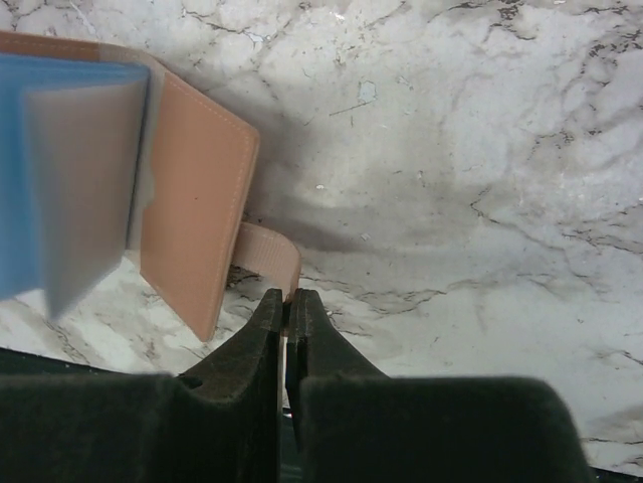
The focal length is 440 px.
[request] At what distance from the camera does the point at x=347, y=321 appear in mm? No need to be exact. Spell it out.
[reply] two hundred six millimetres
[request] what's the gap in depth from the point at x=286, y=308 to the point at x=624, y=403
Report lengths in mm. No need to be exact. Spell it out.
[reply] fifty-five millimetres
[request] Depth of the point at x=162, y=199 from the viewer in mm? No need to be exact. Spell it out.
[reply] one hundred eighty-eight millimetres
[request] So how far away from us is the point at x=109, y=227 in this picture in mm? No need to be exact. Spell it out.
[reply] one hundred eighty-seven millimetres
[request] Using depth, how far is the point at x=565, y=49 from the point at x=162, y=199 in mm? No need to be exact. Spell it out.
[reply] one hundred sixty-one millimetres
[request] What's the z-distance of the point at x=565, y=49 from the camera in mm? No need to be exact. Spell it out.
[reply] one hundred forty-two millimetres
